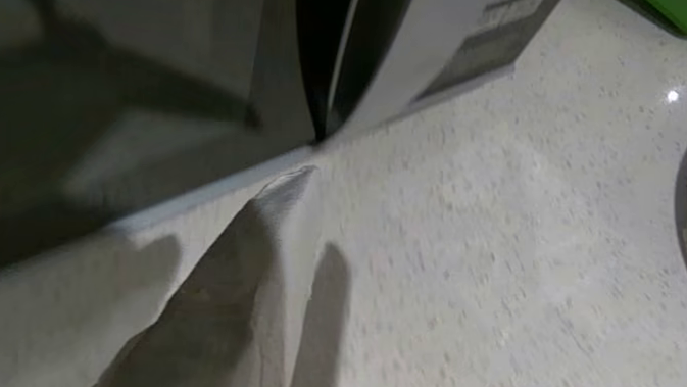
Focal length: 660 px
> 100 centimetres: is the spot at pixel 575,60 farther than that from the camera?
No
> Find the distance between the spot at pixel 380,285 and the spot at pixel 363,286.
0.8 centimetres
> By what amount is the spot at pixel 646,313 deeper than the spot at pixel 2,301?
5.7 centimetres
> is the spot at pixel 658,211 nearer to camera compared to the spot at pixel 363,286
No
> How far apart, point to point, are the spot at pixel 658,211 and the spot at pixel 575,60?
11.1 centimetres
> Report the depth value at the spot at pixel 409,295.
31.3 centimetres
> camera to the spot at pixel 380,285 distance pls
31.3 centimetres
